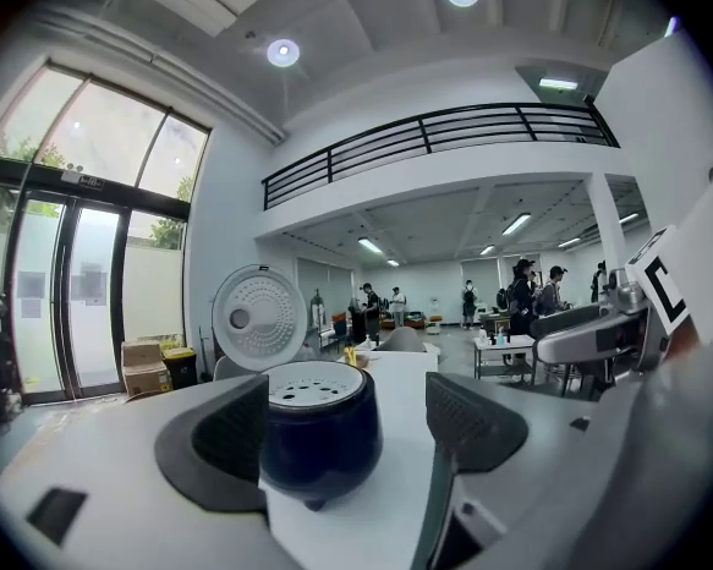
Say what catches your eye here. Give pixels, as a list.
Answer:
- cooker (319, 438)

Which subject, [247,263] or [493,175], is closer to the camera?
[493,175]

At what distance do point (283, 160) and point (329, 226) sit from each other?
1999 mm

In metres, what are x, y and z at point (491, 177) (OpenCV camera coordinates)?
(1.869, -1.490, 2.068)

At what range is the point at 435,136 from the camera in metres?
2.460

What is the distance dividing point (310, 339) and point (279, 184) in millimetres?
3679

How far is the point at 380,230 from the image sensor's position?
4341mm

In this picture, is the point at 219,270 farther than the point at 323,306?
No

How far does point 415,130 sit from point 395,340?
3346mm

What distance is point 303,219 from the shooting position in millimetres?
3157

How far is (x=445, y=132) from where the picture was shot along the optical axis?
2.397m

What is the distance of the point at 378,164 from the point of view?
112.72 inches

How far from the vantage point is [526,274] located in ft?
8.414

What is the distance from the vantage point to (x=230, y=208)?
3.173 metres

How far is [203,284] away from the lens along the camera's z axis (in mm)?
2674

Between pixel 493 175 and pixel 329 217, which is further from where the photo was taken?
pixel 329 217

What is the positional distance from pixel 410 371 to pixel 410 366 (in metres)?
0.077

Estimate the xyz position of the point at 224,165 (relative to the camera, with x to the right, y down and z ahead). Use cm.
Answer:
(-270.5, -247.6, 297.3)
